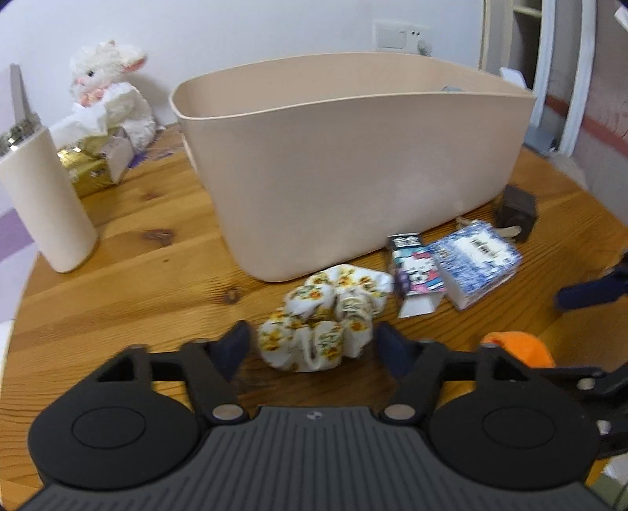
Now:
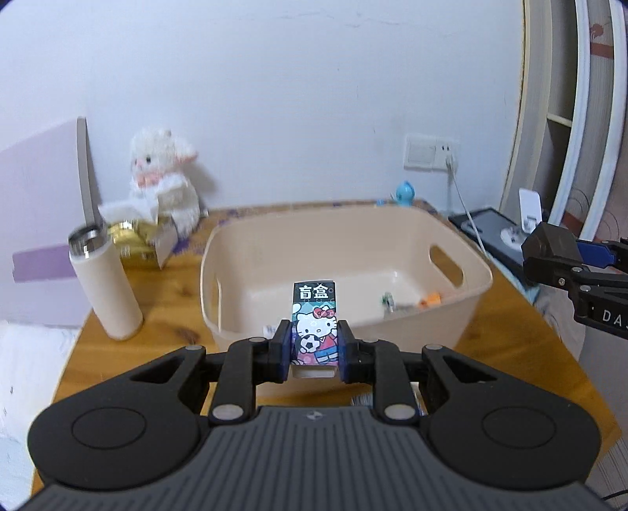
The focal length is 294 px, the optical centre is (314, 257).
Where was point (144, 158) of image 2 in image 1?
[86, 74]
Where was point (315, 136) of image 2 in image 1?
[277, 25]
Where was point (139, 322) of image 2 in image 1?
[94, 243]
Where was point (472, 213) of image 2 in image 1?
hidden
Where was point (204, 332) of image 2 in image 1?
[181, 226]
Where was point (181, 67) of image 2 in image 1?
out of view
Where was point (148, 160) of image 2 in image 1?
[91, 74]
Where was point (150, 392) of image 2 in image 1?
on the gripper
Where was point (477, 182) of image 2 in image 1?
hidden
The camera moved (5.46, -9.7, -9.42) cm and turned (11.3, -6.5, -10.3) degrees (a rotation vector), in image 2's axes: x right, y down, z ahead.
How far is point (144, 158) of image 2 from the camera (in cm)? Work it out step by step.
Same point in image 1: (86, 74)
Lens distortion: too large to triangulate
Depth by eye ≈ 48.4 cm
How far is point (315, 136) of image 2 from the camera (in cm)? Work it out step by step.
Same point in image 1: (277, 25)
Lens distortion: too large to triangulate
Depth by eye ≈ 63.3 cm
